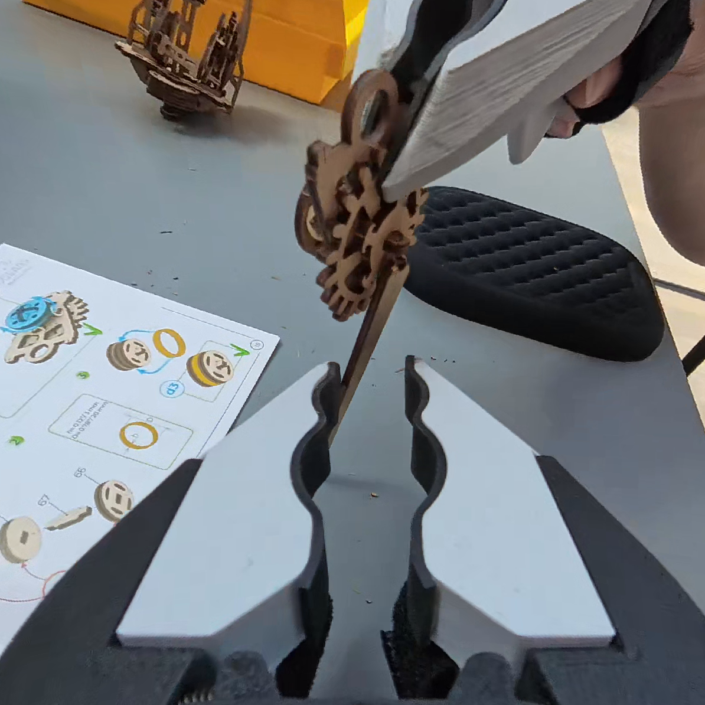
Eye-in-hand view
### From the viewpoint of this shot, is pixel (264, 594) under 4.7 centimeters away?
no

### Let me know the depth of pixel (428, 399). [cm] Number only.
11.1

### Camera distance of pixel (377, 564) in cm? Number only.
17.1

### Give the depth of pixel (569, 655) relative to the camera. [cm] Number only.
5.6

### Between pixel (377, 564) and pixel (264, 594), how far is it in cm? Number only.
11.7

### If I'm looking through this camera, how far away is pixel (29, 325) in cm? Number only.
21.8

### What distance separates pixel (421, 574) from the camera in cm? Number only.
6.8

### How far from the camera would you say pixel (296, 565) is in cm? Number only.
7.0

